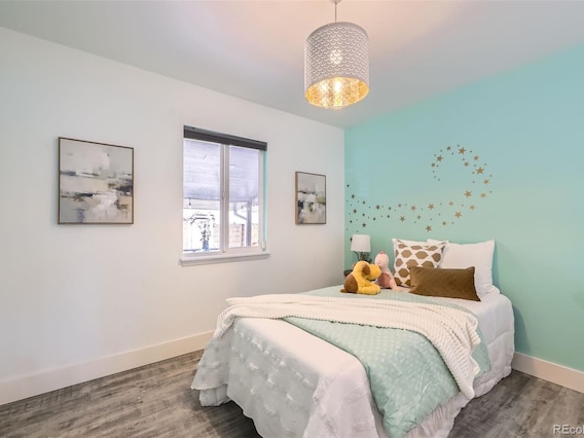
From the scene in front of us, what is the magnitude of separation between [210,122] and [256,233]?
3.99 feet

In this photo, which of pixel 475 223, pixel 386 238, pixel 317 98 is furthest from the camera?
pixel 386 238

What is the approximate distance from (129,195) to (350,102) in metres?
1.82

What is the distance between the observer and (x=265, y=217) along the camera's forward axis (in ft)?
10.2

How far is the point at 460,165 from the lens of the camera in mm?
2704

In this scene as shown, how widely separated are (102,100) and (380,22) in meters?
2.08

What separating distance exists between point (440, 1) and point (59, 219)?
9.20 ft

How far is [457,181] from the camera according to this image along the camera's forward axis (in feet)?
8.95

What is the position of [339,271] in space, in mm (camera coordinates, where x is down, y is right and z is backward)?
(702, 631, -3795)

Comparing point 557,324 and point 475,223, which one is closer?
point 557,324

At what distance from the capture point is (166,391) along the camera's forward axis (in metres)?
2.00

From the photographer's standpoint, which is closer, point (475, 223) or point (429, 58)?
point (429, 58)

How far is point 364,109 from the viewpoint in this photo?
319 cm

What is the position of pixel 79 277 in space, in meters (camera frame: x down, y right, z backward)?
(0.43, -1.57, -2.11)

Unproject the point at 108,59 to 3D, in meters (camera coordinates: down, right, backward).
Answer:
(-1.24, -1.43, -2.22)

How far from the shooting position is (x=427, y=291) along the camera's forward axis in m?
2.30

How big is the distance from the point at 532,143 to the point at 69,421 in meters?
3.75

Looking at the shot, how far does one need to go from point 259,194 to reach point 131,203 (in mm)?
1264

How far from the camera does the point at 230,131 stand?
9.38ft

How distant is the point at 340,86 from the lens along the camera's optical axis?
177cm

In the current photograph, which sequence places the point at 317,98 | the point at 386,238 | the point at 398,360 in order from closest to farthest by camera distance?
the point at 398,360, the point at 317,98, the point at 386,238

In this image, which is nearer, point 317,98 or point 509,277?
point 317,98

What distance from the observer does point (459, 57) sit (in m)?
2.19
